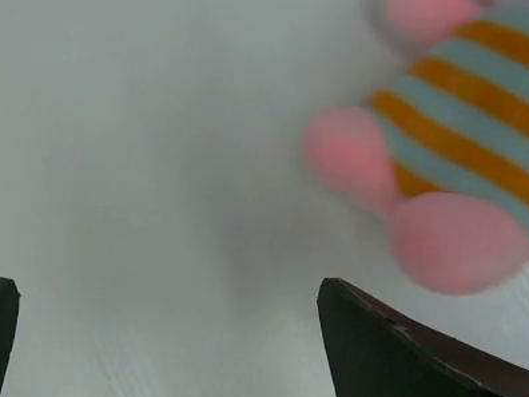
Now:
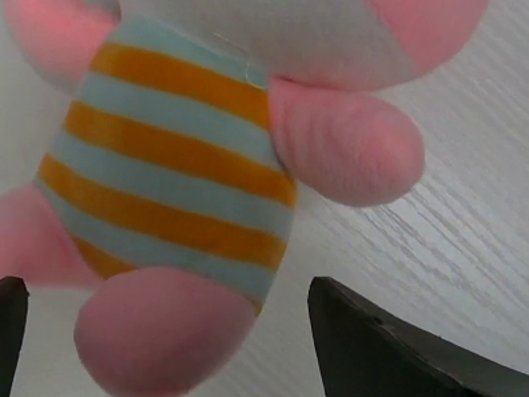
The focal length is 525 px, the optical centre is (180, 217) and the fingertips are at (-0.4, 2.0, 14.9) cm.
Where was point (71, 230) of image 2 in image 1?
[392, 152]
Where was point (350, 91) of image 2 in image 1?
out of view
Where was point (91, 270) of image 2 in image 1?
[395, 186]
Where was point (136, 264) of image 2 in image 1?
[453, 189]
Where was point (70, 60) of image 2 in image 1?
[434, 24]
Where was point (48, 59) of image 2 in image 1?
[417, 18]
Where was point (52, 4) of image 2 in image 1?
out of view
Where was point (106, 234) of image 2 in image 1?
[431, 163]
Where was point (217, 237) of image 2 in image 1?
out of view
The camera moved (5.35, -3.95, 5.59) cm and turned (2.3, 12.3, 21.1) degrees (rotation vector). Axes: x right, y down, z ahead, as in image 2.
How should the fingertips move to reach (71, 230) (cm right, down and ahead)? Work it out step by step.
Same point in image 1: (392, 152)
Lens distortion: small
Without the rotation = (392, 152) rotated by (-2.3, -12.3, -21.1) degrees = (240, 128)
Parallax in x = 240 − 71 = 169 px
Pixels from centre = 240 − 180 = 60 px
Depth = (focal length × move right − pixels from centre × move ahead) ÷ parallax = (525 × 5.35 − 60 × 5.59) ÷ 169 = (2808.75 − 335.4) ÷ 169 = 2473.35 ÷ 169 = 14.6 cm
Right of the camera = (x − centre x) × depth ÷ focal length = (71 − 180) × 14.6 ÷ 525 = -3.0 cm
Down from the camera = (y − centre y) × depth ÷ focal length = (230 − 217) × 14.6 ÷ 525 = 0.4 cm
From the fingertips = (right, down, depth) − fingertips = (-3.0, 0.4, 14.6) − (-0.4, 2.0, 14.9) = (-2.6, -1.6, -0.3) cm
Would closing now pinch that exact spot? maybe
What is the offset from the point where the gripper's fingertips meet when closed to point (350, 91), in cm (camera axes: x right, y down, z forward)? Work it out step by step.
Same point in image 1: out of view, so can't triangulate
Depth by eye ≈ 13.3 cm
Right of the camera = (x − centre x) × depth ÷ focal length = (350 − 180) × 13.3 ÷ 525 = 4.3 cm
Down from the camera = (y − centre y) × depth ÷ focal length = (91 − 217) × 13.3 ÷ 525 = -3.2 cm
From the fingertips = (right, down, depth) − fingertips = (4.3, -3.2, 13.3) − (-0.4, 2.0, 14.9) = (4.7, -5.2, -1.6) cm
Would closing now pinch that exact spot? no
